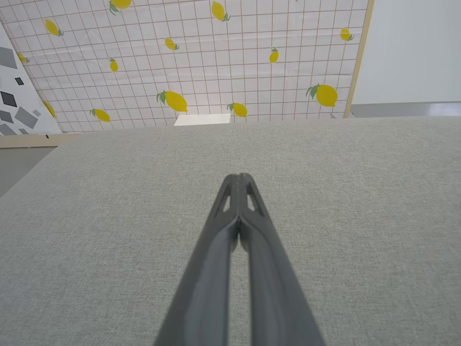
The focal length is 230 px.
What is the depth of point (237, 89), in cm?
90.8
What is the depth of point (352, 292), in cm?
19.2
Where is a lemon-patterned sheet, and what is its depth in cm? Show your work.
Position in the image: (135, 63)
Endpoints: (24, 66), (354, 66)
Apparent span = 354 - 24 = 330 px
Actual span ≈ 127.1 cm
Distance = focal length * actual span / apparent span = 230 * 127.1 / 330 = 88.6 cm
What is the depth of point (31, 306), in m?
0.20
